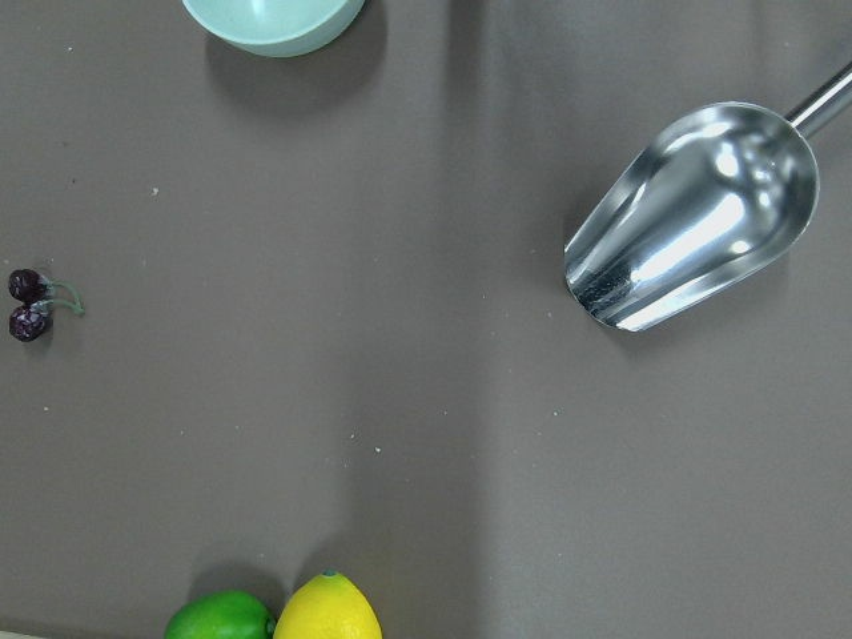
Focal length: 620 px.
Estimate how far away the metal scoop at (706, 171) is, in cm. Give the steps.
Real span ~ 9.8 cm
Endpoints: (678, 119), (760, 267)
Span in the image = sqrt((760 - 678)**2 + (267 - 119)**2) = 169 px
Distance = focal length * real span / span in the image = 620 * 9.8 / 169 = 36.0 cm
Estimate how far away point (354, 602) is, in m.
0.368
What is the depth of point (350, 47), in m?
0.431
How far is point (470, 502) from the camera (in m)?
0.395
